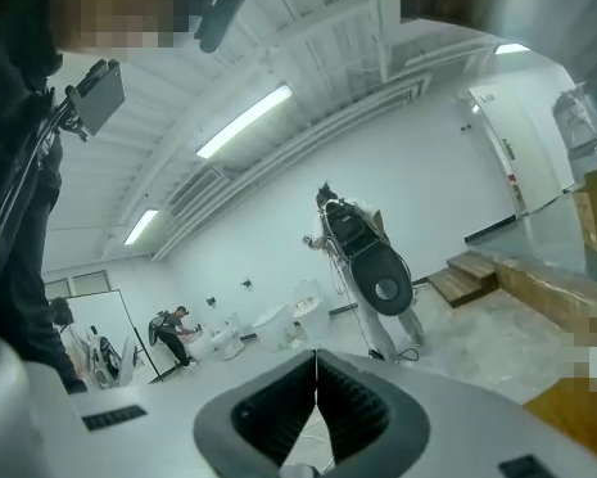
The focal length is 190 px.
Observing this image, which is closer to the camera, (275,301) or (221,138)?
(221,138)

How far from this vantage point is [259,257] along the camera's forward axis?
3.417 m

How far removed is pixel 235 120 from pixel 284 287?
2530mm

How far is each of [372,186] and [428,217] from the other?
0.882 m

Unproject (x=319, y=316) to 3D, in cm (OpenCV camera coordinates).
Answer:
(26.7, 104.0, 246.0)

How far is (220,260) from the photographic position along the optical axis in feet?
12.425

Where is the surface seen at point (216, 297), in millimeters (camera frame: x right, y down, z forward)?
(-1779, 1221, 3923)

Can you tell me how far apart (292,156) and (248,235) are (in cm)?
155.1

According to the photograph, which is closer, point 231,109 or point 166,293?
point 231,109

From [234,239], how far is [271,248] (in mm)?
816

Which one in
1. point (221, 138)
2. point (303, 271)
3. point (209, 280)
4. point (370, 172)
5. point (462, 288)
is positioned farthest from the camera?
point (209, 280)

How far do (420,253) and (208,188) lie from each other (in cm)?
332.5

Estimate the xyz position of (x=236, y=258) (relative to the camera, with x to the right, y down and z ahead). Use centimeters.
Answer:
(-117.2, 36.5, 362.1)

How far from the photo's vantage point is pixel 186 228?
3.611 m

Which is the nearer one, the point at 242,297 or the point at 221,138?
the point at 221,138

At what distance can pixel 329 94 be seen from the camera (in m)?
2.296

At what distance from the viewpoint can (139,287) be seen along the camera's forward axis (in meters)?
3.658

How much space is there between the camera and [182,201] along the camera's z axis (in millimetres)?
3039

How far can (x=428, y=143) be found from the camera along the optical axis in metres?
2.265

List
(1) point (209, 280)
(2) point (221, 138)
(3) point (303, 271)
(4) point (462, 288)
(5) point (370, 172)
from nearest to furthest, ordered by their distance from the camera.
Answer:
1. (4) point (462, 288)
2. (2) point (221, 138)
3. (5) point (370, 172)
4. (3) point (303, 271)
5. (1) point (209, 280)

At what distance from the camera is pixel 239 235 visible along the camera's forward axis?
355.4 cm

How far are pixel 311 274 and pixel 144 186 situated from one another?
2684 mm

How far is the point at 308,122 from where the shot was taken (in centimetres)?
272.8
